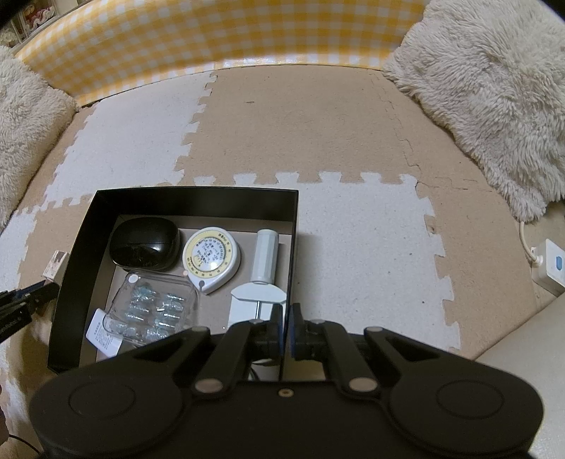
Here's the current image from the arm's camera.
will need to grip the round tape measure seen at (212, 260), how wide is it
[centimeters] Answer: 5.2 cm.
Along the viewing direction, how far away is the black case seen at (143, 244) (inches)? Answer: 8.6 in.
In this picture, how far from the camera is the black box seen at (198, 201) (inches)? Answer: 8.4 in.
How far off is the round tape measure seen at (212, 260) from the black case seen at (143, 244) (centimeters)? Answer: 7.1 cm.
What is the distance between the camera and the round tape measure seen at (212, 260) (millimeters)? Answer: 219 mm.
